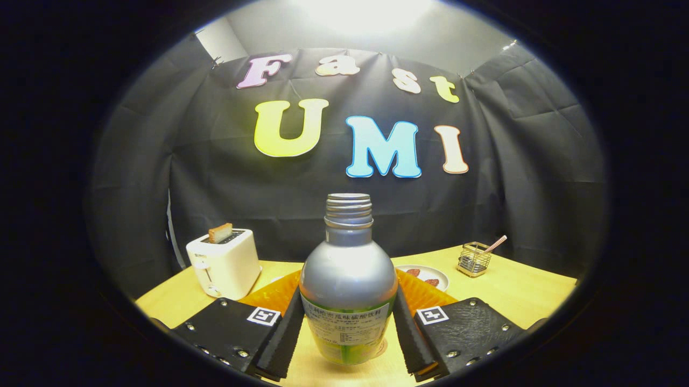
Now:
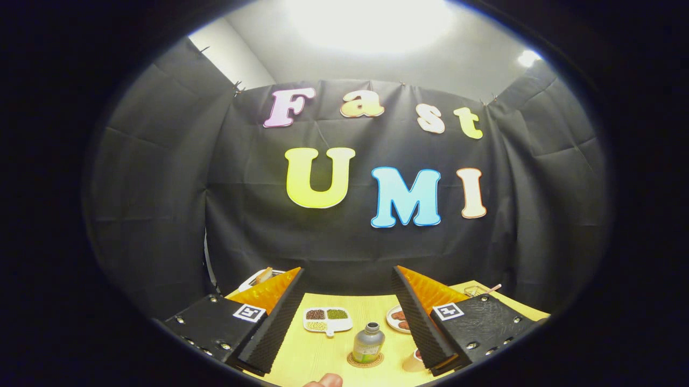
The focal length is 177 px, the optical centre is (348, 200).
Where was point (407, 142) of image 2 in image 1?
[383, 98]
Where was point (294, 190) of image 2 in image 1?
[262, 139]
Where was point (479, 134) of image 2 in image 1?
[455, 99]
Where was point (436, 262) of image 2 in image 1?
[422, 219]
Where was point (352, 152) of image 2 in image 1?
[325, 103]
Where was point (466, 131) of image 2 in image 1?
[442, 95]
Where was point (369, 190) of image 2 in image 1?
[343, 138]
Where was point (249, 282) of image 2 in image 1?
[202, 240]
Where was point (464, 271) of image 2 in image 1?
[453, 233]
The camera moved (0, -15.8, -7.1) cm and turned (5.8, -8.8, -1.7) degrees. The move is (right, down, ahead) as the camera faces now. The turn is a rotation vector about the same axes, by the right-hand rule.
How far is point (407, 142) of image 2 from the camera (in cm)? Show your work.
Same point in image 1: (383, 98)
Lens distortion: too large to triangulate
Estimated depth ~ 77.9 cm
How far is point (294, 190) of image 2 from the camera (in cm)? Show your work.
Same point in image 1: (262, 139)
Lens distortion: too large to triangulate
Estimated depth ~ 73.0 cm
